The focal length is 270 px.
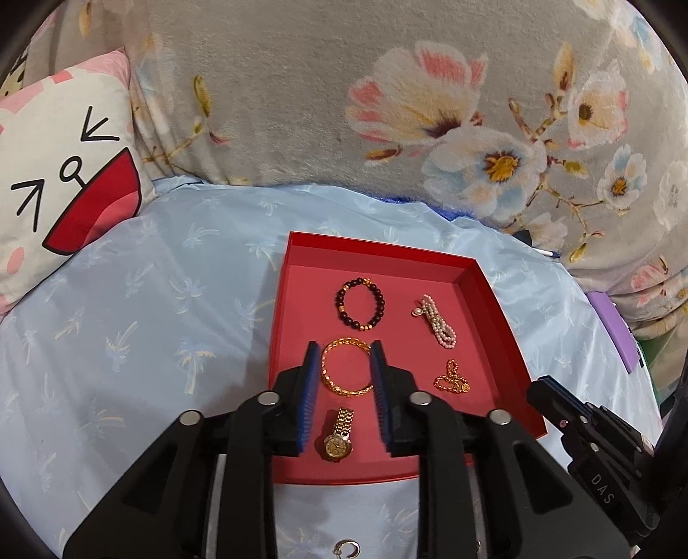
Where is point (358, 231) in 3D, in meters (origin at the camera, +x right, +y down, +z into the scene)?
(0.019, -0.064, 0.350)

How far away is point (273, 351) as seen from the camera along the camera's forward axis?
7.28 inches

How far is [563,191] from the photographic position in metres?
0.35

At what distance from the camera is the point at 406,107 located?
30.1cm

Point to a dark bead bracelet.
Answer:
(360,303)

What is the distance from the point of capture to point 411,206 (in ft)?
1.35

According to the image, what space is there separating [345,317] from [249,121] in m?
0.31

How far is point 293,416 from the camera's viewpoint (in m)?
0.07

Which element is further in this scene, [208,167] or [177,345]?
[208,167]

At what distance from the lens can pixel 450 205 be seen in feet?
1.43

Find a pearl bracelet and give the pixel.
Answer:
(437,320)

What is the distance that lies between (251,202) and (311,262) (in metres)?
0.15

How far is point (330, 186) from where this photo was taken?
41.4 cm

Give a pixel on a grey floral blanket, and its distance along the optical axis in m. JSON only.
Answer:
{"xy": [344, 86], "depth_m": 0.282}

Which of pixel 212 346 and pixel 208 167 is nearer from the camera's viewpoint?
pixel 212 346

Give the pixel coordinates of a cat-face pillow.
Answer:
[65, 181]

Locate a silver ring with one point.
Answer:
(346, 549)

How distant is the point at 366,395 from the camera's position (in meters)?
0.22

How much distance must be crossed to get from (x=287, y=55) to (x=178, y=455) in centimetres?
38.7

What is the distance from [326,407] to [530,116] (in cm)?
45.8

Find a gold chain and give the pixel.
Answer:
[452,377]

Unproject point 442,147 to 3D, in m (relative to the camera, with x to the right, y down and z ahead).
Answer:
(0.148, -0.199, 0.346)

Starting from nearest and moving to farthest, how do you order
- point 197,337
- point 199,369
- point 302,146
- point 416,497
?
point 416,497, point 199,369, point 197,337, point 302,146
